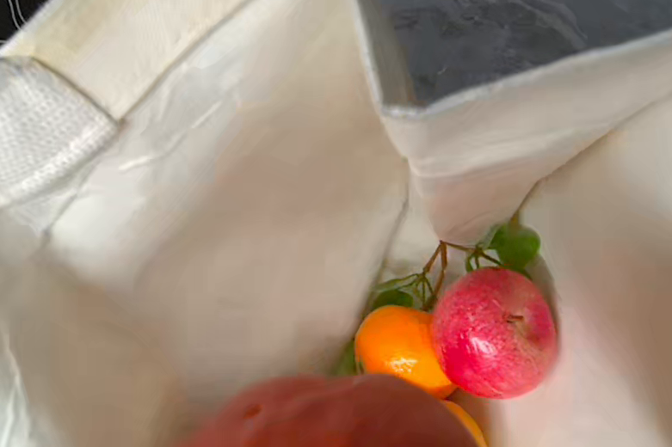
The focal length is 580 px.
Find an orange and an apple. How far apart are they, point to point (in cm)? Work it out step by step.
Orange: at (395, 332), depth ≈ 32.1 cm
Apple: at (493, 317), depth ≈ 29.4 cm
Gap in the image plane ≈ 4.8 cm
Depth gap = 32.1 - 29.4 = 2.7 cm
Distance = √(gap in the image plane² + depth gap²) = √(4.8² + 2.7²) = 5.5 cm
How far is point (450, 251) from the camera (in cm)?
35.8
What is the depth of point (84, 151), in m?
0.160
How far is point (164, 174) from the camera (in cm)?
17.8
